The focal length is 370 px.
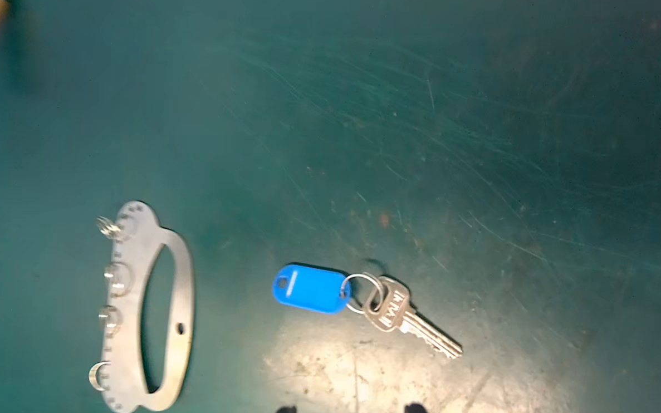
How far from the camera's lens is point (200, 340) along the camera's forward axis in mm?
261

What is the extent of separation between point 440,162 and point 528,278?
64 millimetres

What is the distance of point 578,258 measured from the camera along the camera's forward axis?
158mm

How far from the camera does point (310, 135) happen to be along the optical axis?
0.216 metres

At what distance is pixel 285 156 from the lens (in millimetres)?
224

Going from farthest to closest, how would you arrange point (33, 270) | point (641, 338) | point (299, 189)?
1. point (33, 270)
2. point (299, 189)
3. point (641, 338)

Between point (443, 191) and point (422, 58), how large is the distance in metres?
0.063

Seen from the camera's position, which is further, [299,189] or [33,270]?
[33,270]

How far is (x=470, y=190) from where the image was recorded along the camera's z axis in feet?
0.581

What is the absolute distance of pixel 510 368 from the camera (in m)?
0.171

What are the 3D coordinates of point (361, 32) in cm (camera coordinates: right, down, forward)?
(1.7, -8.7, 20.0)

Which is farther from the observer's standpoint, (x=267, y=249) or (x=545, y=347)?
(x=267, y=249)

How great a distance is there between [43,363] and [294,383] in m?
0.271

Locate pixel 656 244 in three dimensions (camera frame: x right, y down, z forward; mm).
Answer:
(131, 14, 145)

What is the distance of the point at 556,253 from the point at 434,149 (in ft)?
0.230

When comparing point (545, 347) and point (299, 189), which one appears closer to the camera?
point (545, 347)

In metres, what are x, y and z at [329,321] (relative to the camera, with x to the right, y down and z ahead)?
(0.000, 0.061, 0.214)

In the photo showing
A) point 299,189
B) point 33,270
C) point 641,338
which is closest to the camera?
point 641,338

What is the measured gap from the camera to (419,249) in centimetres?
18.9

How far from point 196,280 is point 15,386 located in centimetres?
26.6

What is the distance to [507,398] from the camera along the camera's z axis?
17.2 cm

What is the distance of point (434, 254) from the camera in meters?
0.186

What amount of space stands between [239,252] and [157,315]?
9.0 centimetres
